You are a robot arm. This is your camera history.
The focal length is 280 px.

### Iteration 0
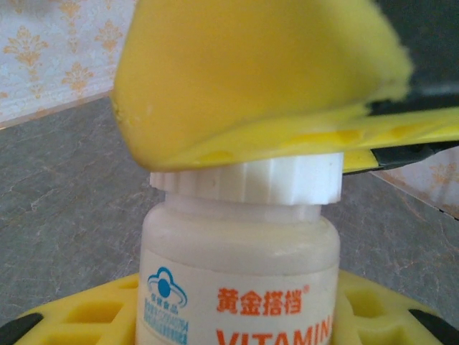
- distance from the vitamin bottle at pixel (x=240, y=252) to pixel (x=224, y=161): 1.6 cm
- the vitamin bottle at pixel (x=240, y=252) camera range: 5.1 cm

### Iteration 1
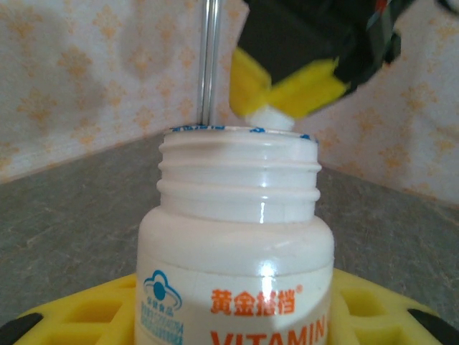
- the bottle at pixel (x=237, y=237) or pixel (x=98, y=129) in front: the bottle at pixel (x=237, y=237)
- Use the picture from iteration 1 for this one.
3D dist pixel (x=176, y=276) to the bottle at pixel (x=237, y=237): 1.4 cm
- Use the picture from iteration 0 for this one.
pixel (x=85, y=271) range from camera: 28.9 cm
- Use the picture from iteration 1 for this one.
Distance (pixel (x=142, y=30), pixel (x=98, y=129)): 21.6 cm
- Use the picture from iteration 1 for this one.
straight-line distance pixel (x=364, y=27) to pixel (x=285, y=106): 6.8 cm
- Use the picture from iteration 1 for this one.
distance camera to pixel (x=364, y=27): 13.9 cm
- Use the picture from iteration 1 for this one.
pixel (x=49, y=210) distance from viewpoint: 37.2 cm
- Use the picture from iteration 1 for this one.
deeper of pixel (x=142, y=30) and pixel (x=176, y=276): pixel (x=142, y=30)
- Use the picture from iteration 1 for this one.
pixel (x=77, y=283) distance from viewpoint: 27.7 cm
